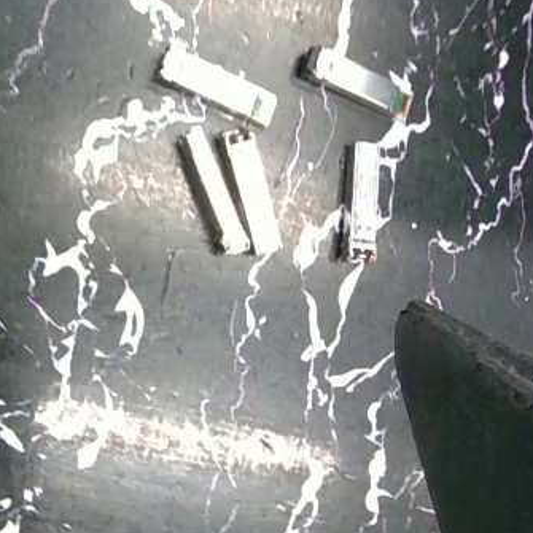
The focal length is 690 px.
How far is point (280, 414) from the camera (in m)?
0.317
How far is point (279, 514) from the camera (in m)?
0.315
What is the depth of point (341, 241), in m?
0.325
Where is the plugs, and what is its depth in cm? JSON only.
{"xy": [250, 191], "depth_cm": 30.6}
